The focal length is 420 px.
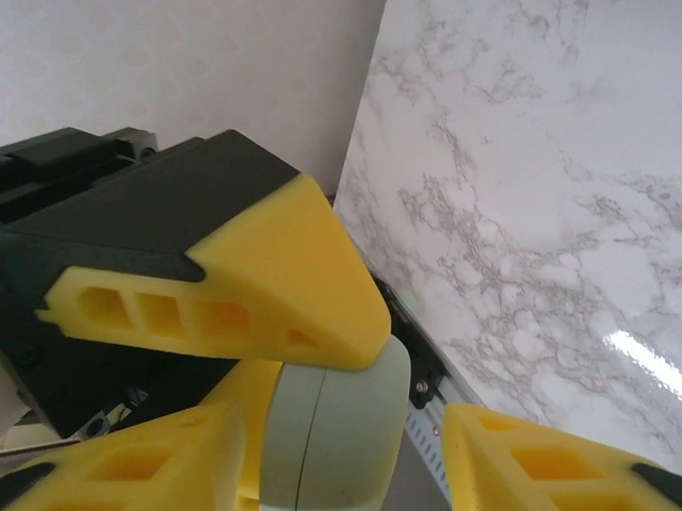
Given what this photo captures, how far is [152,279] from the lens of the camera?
0.067 meters

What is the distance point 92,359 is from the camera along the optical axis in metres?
0.111

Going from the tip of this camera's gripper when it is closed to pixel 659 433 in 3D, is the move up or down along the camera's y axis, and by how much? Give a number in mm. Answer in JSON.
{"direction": "down", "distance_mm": 78}

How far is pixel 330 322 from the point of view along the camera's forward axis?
7.4cm

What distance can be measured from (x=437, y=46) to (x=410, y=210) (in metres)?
0.185

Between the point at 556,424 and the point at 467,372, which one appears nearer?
the point at 556,424

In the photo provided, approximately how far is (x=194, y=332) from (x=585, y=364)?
32.5 centimetres

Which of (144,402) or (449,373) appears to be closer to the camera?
(144,402)

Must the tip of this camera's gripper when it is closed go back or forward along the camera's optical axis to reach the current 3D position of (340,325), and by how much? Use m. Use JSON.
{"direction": "back", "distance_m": 0.019}

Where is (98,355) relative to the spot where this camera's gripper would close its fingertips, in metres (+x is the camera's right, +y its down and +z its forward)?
(-0.065, -0.010, 0.019)

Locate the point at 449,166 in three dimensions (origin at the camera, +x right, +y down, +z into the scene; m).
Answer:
(0.115, -0.098, 0.448)

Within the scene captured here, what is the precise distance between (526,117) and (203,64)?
1.401ft

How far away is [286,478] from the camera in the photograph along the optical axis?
3.03 inches

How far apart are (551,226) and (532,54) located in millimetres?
149

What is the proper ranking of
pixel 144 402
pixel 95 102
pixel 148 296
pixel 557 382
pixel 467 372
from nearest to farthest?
pixel 148 296 → pixel 144 402 → pixel 557 382 → pixel 467 372 → pixel 95 102

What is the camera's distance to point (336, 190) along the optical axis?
761 mm

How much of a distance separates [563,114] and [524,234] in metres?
0.100

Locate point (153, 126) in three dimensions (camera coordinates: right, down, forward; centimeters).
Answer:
(-26.0, -18.5, 58.1)

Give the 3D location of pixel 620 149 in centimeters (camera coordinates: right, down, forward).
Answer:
(19.5, -7.6, 29.0)

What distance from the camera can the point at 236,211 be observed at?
7.3 cm

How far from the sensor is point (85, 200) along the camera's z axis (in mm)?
72

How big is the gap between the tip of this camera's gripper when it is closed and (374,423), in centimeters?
2.0

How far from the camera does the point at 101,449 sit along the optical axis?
6.7cm

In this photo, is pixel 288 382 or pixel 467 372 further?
pixel 467 372

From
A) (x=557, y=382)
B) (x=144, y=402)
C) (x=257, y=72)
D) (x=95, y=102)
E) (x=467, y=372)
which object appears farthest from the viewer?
(x=257, y=72)

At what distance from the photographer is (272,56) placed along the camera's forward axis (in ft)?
1.957

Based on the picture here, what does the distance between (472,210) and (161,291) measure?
388 millimetres
